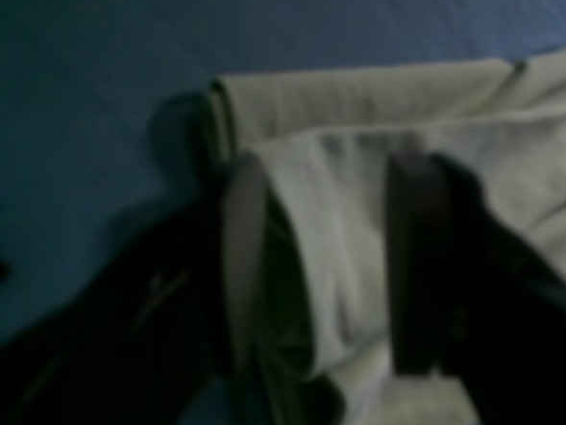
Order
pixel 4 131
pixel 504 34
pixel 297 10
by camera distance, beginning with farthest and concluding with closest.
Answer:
pixel 504 34
pixel 297 10
pixel 4 131

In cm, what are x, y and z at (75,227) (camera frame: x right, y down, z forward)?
(-5.7, 0.4, 15.2)

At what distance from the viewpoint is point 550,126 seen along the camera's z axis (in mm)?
281

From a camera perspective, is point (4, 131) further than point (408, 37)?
No

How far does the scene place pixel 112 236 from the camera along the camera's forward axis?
0.158 metres

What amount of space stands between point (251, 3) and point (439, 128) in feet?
0.308

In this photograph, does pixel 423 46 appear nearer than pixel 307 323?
No

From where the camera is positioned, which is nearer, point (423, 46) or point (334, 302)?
point (334, 302)

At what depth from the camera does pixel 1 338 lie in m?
0.141

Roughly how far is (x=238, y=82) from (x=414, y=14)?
0.337 feet

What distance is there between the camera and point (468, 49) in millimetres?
253

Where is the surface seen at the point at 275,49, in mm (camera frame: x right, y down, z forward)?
(-2, -58, 191)

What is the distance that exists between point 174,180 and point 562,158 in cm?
23.4

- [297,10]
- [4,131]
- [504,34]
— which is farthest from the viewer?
[504,34]

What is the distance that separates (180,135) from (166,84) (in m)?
0.016

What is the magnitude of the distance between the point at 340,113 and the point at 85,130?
0.086m

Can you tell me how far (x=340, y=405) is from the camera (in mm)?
181

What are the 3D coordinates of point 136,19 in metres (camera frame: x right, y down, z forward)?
(-0.043, -0.058, 0.164)

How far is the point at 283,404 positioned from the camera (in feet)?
0.595

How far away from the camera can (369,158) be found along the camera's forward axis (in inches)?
7.41

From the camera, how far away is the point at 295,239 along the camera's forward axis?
161 mm

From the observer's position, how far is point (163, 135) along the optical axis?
0.167 m

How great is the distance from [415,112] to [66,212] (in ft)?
0.458
